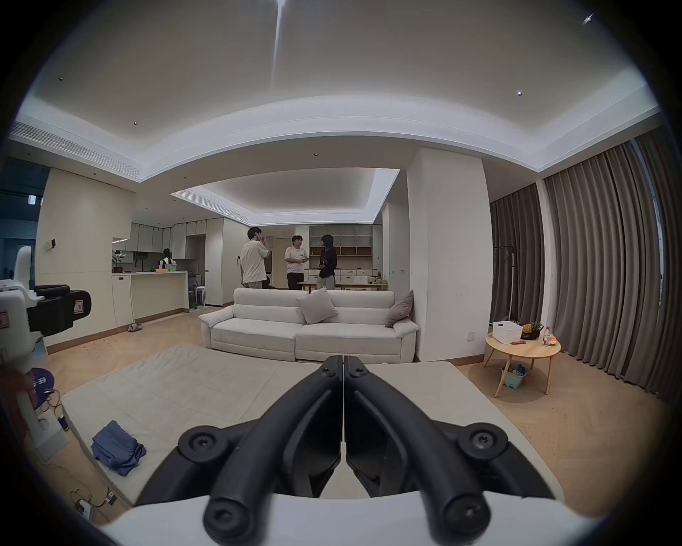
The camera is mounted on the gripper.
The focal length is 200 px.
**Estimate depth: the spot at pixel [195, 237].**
5042 millimeters

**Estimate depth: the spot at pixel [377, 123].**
1665 millimeters

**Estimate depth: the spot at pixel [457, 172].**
1766 millimeters

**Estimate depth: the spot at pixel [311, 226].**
6112 millimeters

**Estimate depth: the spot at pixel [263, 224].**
5936 millimeters

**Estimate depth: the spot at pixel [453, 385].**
816 millimeters

